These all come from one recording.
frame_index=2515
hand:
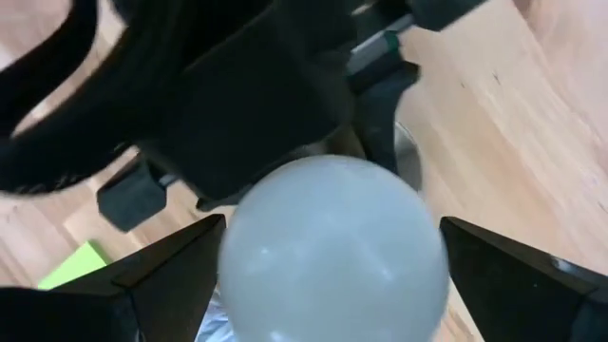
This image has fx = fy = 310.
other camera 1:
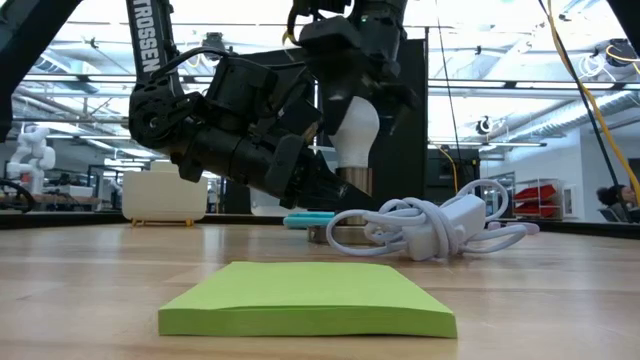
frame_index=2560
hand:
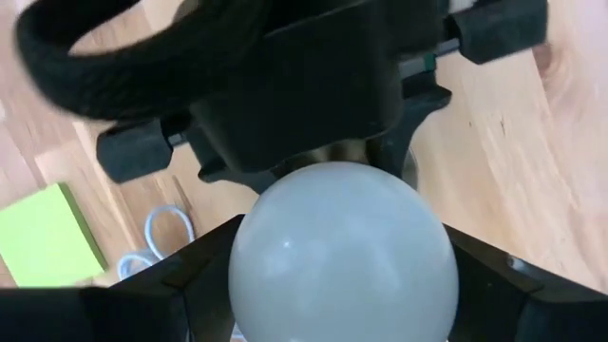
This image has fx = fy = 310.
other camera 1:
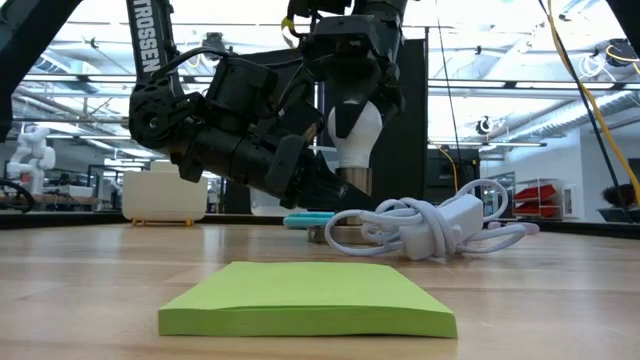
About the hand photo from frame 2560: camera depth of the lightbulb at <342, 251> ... 71 millimeters.
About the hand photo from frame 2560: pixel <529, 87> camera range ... 188 millimeters.
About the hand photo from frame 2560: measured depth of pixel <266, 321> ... 73 millimeters.
